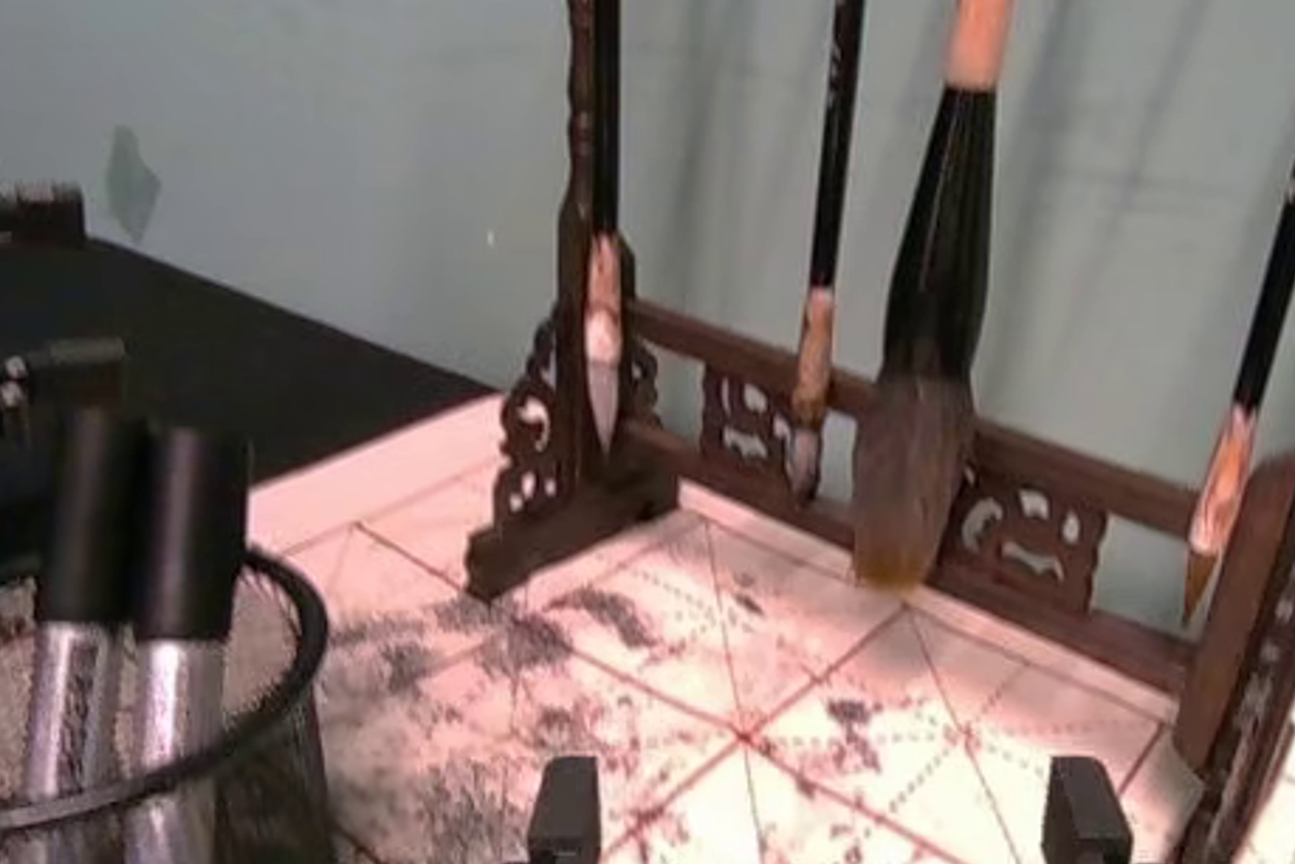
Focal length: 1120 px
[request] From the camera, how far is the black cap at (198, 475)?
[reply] Approximately 9.4 in.
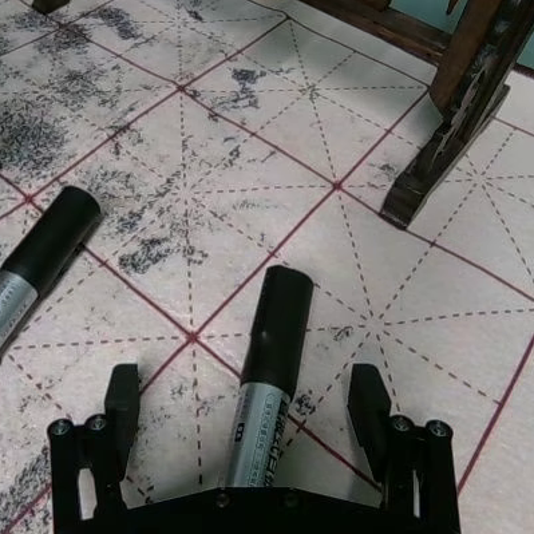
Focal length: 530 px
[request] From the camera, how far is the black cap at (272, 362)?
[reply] Approximately 7.0 in.
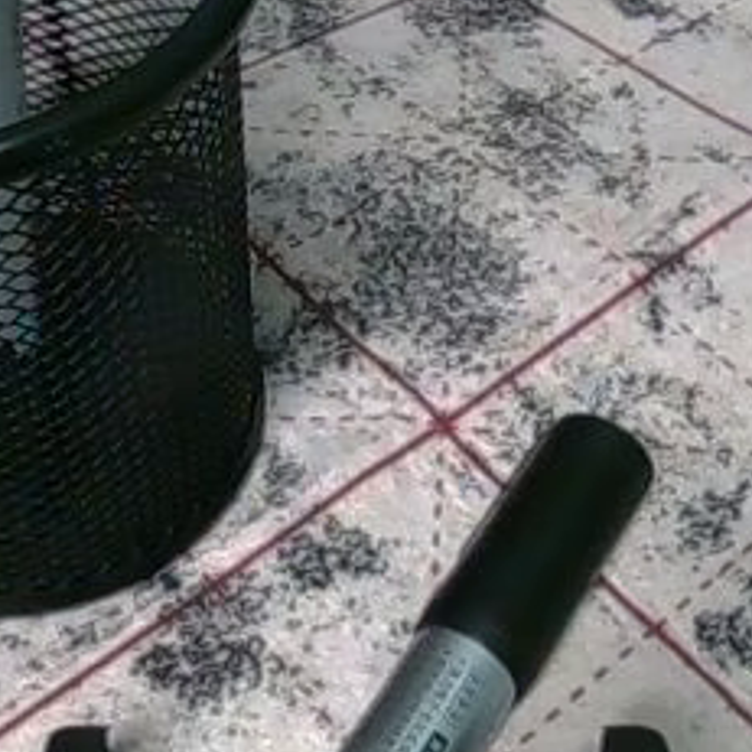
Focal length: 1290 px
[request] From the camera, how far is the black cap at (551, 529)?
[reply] Approximately 7.8 in.
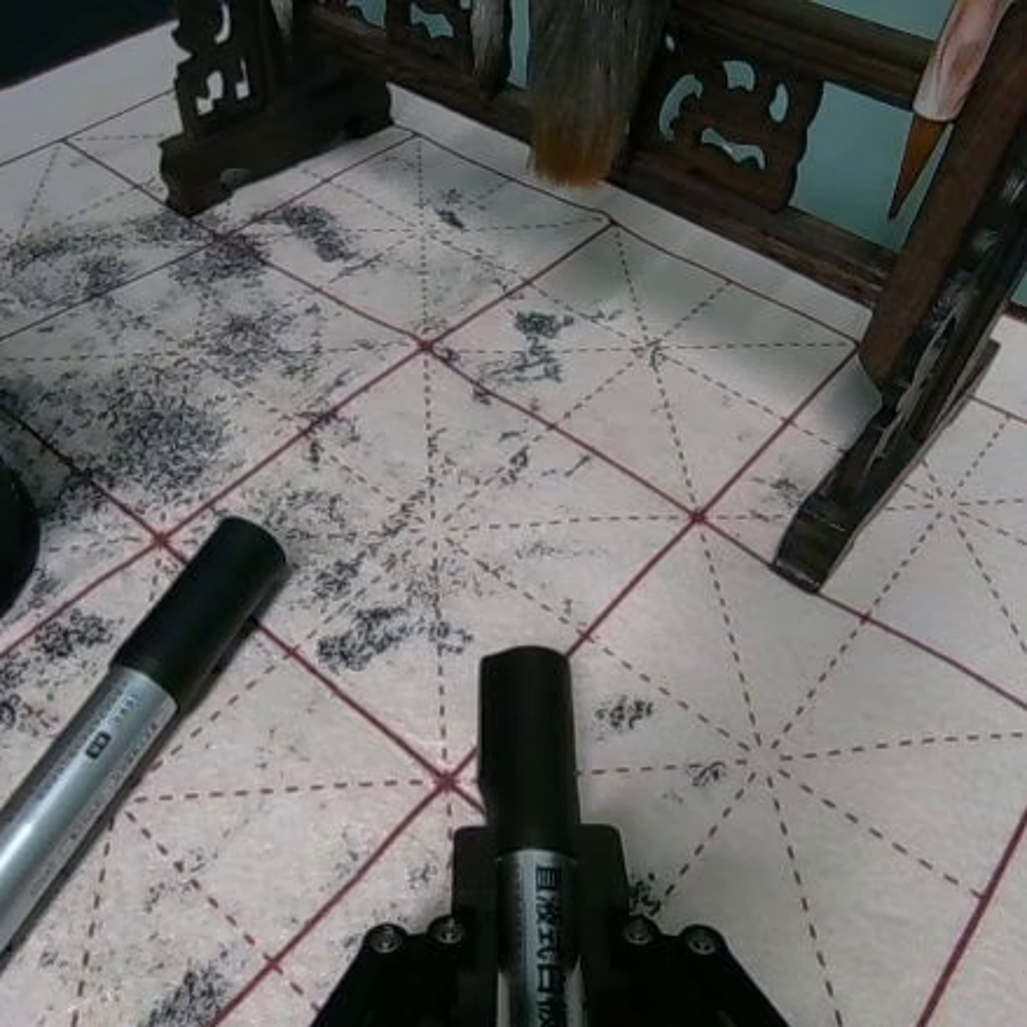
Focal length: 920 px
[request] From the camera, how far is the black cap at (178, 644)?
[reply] Approximately 8.1 in.
